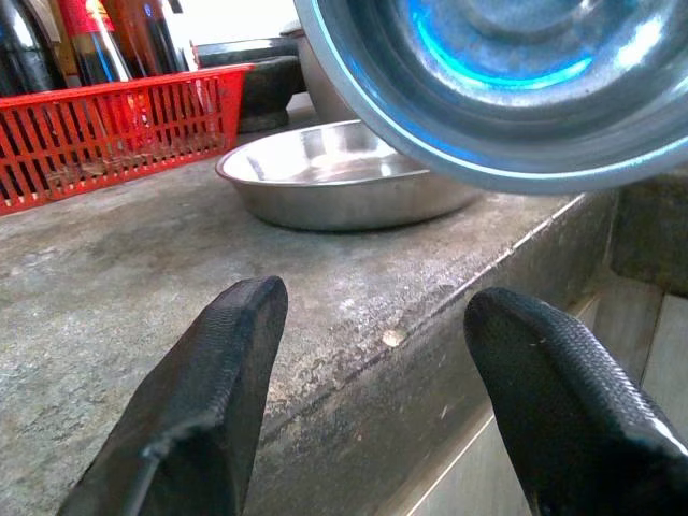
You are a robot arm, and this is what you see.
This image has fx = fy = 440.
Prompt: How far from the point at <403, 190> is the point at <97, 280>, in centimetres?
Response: 15.8

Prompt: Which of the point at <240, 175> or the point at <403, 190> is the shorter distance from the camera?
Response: point at <403, 190>

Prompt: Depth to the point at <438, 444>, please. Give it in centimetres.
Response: 19.4

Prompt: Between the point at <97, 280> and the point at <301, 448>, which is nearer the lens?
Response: point at <301, 448>

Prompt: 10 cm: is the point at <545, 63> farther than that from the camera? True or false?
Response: True

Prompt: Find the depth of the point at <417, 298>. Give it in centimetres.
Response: 16.9

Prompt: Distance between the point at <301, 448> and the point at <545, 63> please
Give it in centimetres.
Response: 15.4

